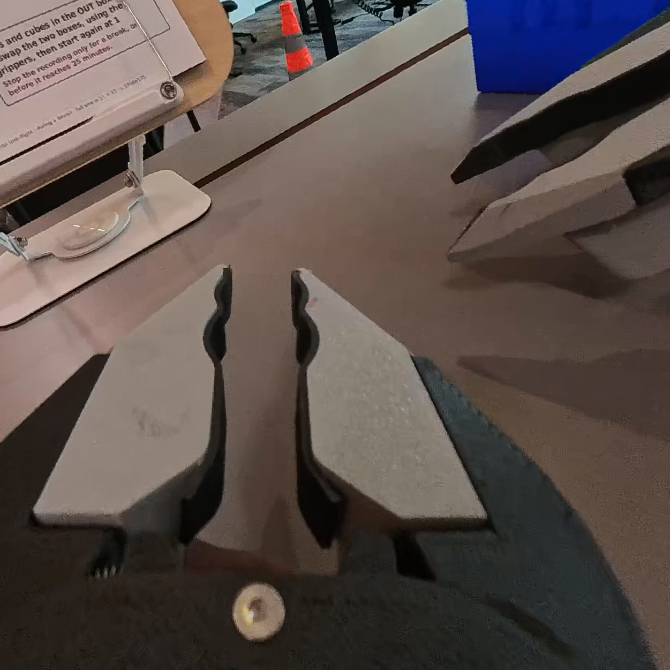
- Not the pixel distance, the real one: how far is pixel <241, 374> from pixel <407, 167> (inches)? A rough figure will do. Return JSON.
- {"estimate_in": 9}
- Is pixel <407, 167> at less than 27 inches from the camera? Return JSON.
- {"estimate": true}
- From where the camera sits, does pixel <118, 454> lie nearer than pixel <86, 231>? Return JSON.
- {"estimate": true}
